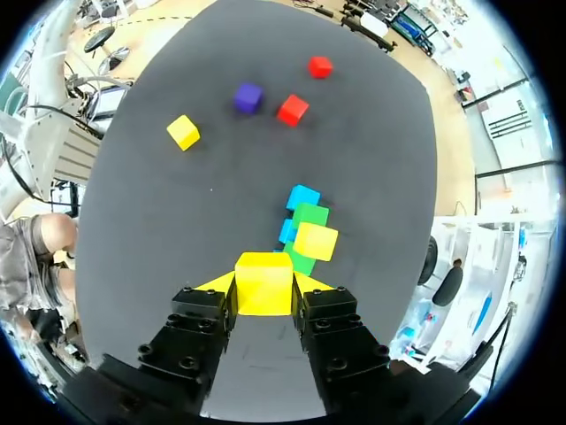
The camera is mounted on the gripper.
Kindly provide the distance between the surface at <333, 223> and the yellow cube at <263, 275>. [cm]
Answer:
18.5 cm
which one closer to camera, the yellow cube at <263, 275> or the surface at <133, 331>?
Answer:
The yellow cube at <263, 275>
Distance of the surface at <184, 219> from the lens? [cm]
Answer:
22.5 cm
